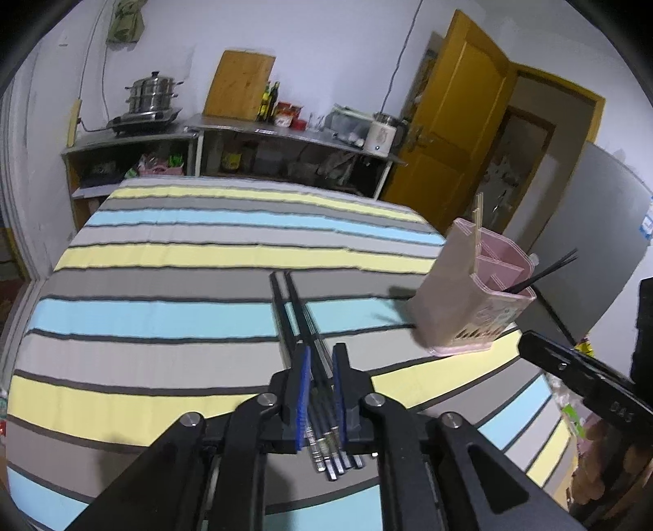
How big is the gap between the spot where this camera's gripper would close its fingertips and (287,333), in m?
0.128

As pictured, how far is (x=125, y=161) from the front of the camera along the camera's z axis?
85.3 cm

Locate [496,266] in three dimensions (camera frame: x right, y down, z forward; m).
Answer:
(0.222, -0.025, 0.266)

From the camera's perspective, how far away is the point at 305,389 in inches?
3.62

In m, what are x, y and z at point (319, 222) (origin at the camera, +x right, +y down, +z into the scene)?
(-0.007, -0.115, 0.449)

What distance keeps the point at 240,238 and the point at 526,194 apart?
10.506 feet

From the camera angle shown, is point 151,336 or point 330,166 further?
point 330,166

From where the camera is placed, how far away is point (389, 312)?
1.049 ft

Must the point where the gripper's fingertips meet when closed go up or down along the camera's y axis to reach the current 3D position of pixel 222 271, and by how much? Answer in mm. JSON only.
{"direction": "up", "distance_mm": 52}

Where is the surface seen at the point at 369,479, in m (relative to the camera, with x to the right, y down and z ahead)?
(0.039, 0.162, 0.161)

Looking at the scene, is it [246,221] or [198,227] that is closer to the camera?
[198,227]

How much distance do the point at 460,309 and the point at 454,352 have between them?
0.079m

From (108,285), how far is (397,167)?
5.192 ft

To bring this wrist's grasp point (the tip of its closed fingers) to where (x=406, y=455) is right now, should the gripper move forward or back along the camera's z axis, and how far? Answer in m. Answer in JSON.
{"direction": "back", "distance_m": 0.078}

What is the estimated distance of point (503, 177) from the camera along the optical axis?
2885mm

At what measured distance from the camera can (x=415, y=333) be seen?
30.4 centimetres

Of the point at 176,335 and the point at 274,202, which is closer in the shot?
the point at 176,335

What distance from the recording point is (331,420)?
7.68 inches

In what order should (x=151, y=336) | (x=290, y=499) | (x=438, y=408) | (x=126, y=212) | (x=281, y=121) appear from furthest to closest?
(x=281, y=121) > (x=126, y=212) > (x=438, y=408) > (x=151, y=336) > (x=290, y=499)

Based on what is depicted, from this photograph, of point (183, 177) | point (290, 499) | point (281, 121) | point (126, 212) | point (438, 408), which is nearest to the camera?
point (290, 499)

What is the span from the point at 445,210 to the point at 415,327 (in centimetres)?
189.0

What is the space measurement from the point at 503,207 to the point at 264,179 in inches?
142.58

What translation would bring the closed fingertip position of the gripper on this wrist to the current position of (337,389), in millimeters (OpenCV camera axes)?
(6, 5, -41)

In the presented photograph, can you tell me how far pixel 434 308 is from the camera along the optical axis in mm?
292

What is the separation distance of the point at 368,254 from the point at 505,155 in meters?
3.933

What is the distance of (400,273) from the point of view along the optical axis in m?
0.400

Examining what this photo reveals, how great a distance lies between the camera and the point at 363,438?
0.066 m
